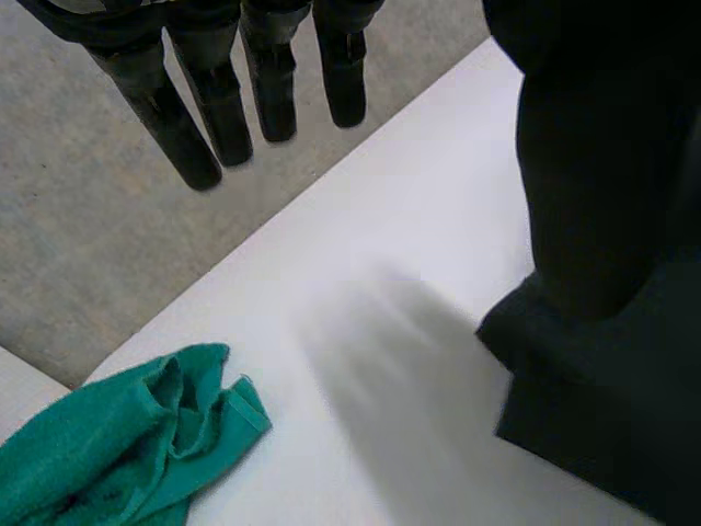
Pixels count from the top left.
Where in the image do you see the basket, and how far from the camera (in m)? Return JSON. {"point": null, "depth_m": null}
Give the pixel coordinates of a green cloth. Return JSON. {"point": [119, 437]}
